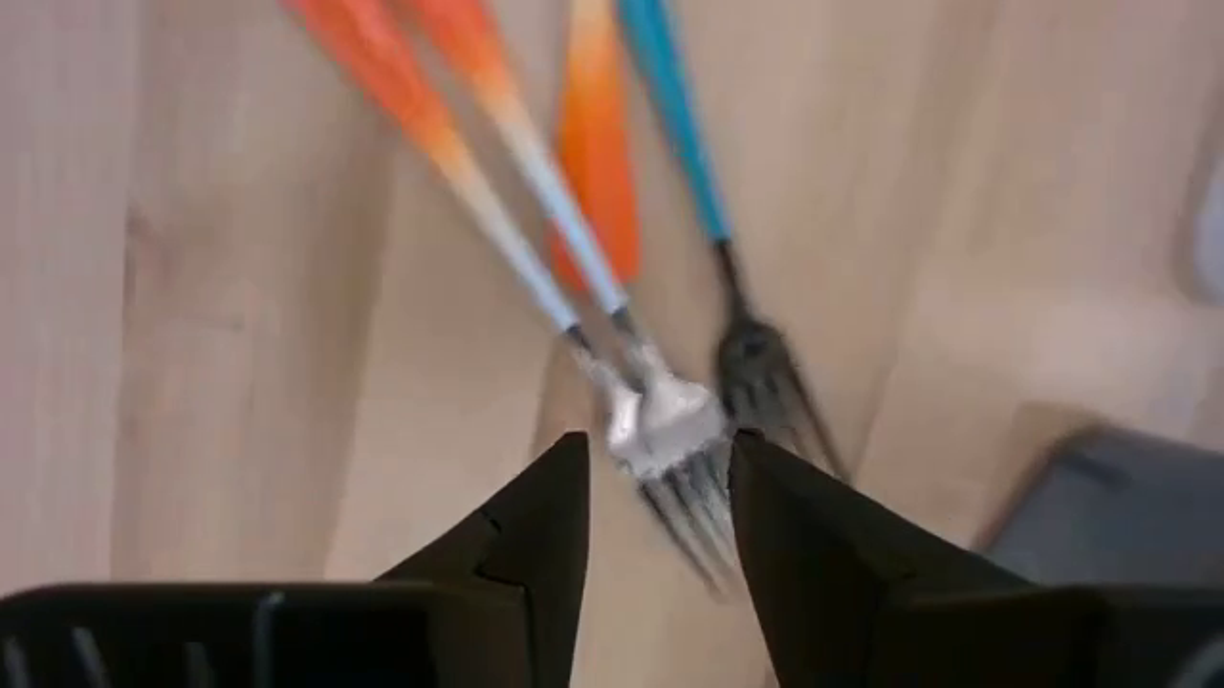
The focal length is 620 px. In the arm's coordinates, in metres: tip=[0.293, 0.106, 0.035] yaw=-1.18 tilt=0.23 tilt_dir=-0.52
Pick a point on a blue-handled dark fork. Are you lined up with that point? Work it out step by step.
Blue-handled dark fork: at (767, 400)
Where the gripper would land: (617, 382)
Error right in the picture ~ 0.040 m
Error up in the picture ~ -0.008 m
Picture right, in the arm's axes = (cos(yaw), sin(yaw)) = (cos(-1.18), sin(-1.18)) = (0.381, -0.925)
Picture up, in the arm's axes = (-sin(yaw), cos(yaw)) = (0.925, 0.381)
Move = error right * picture right + error up * picture up = 0.040 * (0.381, -0.925) + (-0.008) * (0.925, 0.381) = (0.008, -0.040) m
New position = tip + move = (0.293, 0.106) + (0.008, -0.040) = (0.301, 0.066) m
Length of the move = sqrt(0.008**2 + (-0.040)**2) = 0.041 m
Lined up (within 0.02 m)? 0.041 >= 0.02, so no
